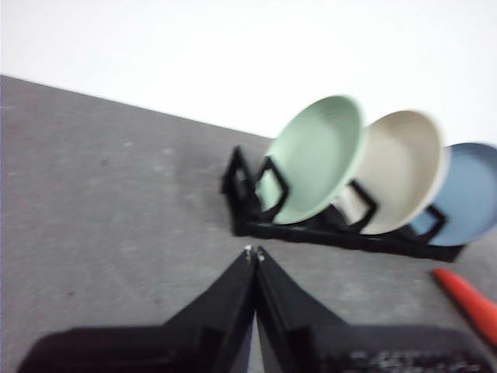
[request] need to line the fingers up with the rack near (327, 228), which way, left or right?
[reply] Right.
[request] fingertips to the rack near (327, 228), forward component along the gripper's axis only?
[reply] 36.4 centimeters.
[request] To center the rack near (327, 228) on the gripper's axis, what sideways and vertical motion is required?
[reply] Right by 11.1 centimeters, then down by 17.5 centimeters.
